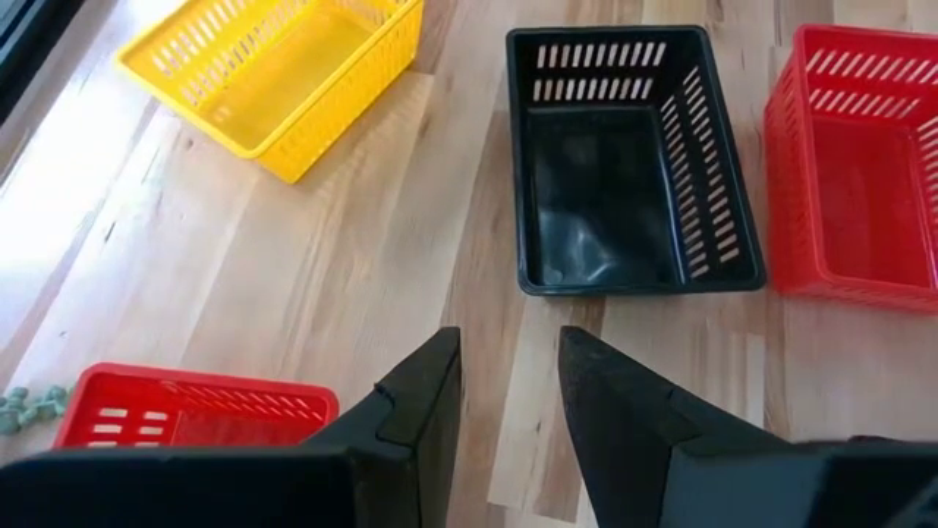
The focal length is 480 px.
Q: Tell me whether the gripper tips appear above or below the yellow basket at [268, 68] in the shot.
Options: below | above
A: below
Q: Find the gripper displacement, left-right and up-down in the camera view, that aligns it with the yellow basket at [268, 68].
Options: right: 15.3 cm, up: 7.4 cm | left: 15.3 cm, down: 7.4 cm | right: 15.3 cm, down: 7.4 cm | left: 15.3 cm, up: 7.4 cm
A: left: 15.3 cm, up: 7.4 cm
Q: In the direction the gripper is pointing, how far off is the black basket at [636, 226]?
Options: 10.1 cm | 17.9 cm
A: 17.9 cm
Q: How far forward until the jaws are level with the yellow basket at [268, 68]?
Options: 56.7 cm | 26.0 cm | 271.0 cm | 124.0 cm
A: 26.0 cm
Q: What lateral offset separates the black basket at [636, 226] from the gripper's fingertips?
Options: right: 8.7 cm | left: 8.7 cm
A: right: 8.7 cm
